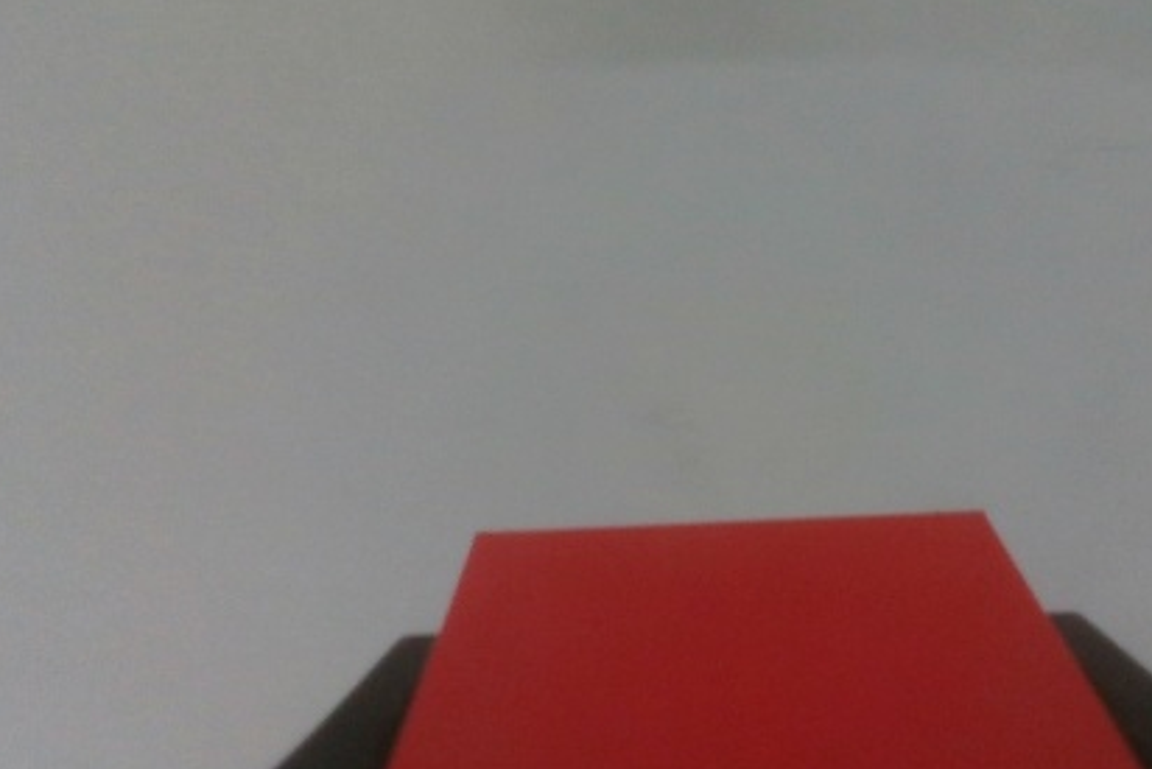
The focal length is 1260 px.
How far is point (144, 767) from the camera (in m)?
0.237
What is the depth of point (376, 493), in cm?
23.2
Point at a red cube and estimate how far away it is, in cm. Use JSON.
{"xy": [756, 711], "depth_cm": 8.6}
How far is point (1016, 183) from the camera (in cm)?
22.8
